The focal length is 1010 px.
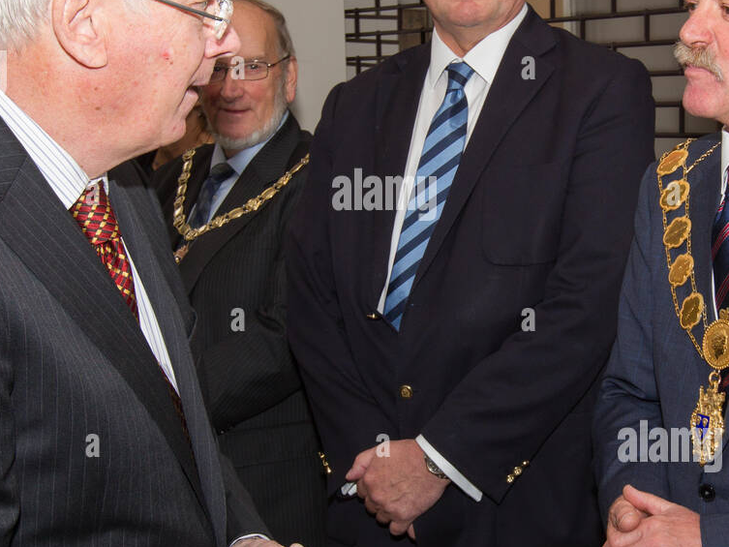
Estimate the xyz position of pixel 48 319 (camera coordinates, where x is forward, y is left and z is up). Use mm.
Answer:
(1237, 383, -55)

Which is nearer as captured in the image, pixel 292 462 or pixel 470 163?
pixel 470 163

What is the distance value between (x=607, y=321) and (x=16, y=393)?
1.27 meters

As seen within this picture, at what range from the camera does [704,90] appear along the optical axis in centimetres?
170

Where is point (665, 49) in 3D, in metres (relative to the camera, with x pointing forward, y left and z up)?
(4.45, -1.34, 1.00)

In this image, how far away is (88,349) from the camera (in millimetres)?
1279

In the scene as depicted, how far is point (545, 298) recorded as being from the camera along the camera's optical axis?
2121 mm

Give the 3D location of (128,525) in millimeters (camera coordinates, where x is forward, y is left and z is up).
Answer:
(1338, 308, -328)

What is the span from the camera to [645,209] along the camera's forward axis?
188 cm

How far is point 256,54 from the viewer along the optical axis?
2882mm

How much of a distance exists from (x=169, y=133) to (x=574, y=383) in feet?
3.43

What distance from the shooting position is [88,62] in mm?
1327

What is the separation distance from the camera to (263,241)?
265cm

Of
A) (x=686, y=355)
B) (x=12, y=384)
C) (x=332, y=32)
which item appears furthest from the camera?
(x=332, y=32)

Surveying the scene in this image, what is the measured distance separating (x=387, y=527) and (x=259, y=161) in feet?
3.48

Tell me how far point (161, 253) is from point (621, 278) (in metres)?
0.96

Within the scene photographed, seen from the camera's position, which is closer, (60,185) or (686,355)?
(60,185)

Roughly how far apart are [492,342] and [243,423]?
2.60 feet

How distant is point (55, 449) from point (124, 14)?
0.57 m

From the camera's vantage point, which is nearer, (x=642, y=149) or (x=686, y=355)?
(x=686, y=355)

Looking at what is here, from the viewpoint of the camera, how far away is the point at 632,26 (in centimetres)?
460

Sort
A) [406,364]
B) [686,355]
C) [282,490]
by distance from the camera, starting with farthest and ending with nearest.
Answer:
[282,490], [406,364], [686,355]

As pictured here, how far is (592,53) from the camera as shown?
2.27 m
